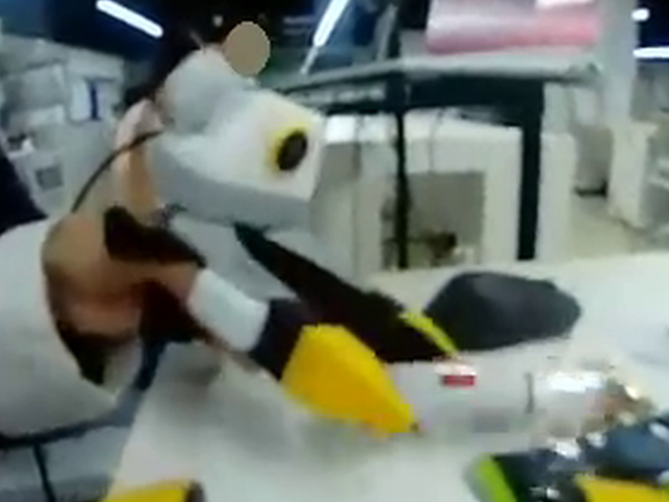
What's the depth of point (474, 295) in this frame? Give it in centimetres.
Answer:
29.1 centimetres
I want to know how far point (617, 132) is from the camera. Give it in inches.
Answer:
126.1 inches
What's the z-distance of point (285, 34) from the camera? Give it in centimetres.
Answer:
486.1 centimetres
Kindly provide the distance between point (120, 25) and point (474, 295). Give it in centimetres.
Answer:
575.6 centimetres
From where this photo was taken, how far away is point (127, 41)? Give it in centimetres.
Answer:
491.3 centimetres
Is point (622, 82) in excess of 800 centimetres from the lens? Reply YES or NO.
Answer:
NO
